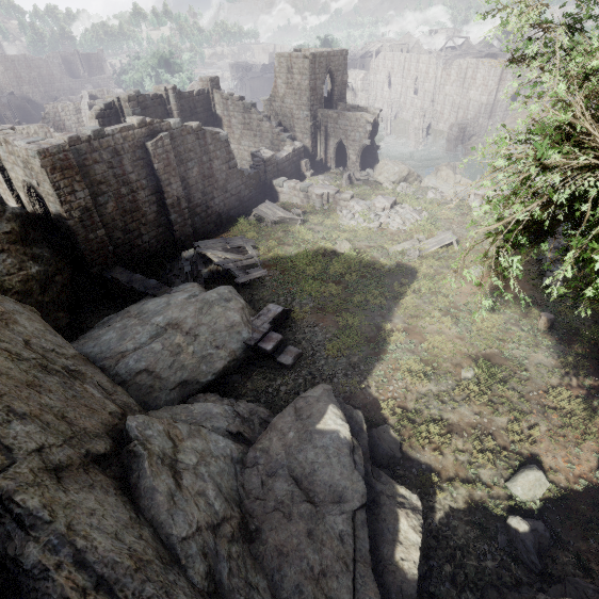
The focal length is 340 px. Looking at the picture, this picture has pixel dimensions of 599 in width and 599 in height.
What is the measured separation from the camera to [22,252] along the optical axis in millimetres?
13712

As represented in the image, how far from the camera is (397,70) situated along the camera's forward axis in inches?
2291

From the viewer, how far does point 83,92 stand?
142 feet

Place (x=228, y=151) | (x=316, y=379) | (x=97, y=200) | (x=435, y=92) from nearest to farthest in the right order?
(x=316, y=379)
(x=97, y=200)
(x=228, y=151)
(x=435, y=92)

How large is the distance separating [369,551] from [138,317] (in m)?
11.5

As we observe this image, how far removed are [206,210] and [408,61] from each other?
174ft

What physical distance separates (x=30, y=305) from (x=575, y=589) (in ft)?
57.9

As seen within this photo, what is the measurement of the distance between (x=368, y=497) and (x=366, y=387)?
413 centimetres

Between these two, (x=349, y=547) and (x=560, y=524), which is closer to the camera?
(x=349, y=547)

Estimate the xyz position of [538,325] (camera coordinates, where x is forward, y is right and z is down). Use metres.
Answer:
(13.16, 9.38, 1.00)

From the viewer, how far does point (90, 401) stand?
871cm

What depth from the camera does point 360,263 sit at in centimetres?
1831

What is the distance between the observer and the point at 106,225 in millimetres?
17133

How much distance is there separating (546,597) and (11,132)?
2342cm

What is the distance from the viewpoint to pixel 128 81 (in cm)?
6953

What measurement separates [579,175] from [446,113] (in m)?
58.5

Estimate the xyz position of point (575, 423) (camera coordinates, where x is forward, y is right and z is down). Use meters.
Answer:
(9.92, 8.05, 3.60)

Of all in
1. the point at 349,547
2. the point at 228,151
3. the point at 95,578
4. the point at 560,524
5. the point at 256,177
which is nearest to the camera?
the point at 95,578

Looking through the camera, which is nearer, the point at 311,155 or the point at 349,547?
the point at 349,547

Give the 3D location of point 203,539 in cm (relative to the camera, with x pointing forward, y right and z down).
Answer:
(628, -169, 423)

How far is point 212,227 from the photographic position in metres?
23.4

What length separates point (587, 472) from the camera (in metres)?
8.95

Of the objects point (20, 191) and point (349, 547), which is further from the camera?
point (20, 191)
